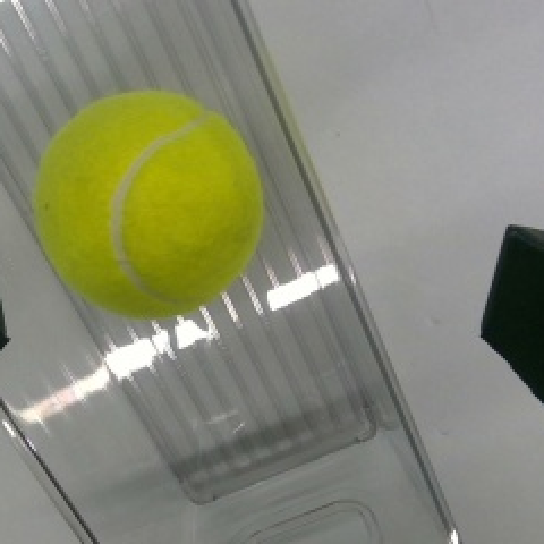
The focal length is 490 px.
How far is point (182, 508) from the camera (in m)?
0.22
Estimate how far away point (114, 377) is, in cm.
20.2
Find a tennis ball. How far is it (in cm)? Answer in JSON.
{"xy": [146, 205], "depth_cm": 11.8}
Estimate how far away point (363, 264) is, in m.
0.19
